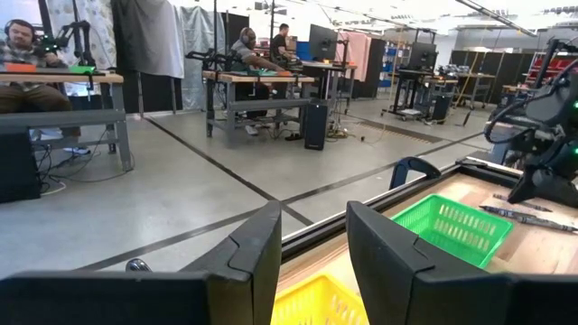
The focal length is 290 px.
Should a rope on the green bin @ (456, 227) be pulled leftwards to centre it in the frame? yes
If the green bin @ (456, 227) had to be moved to sit on the centre marker, should it go left or right? left
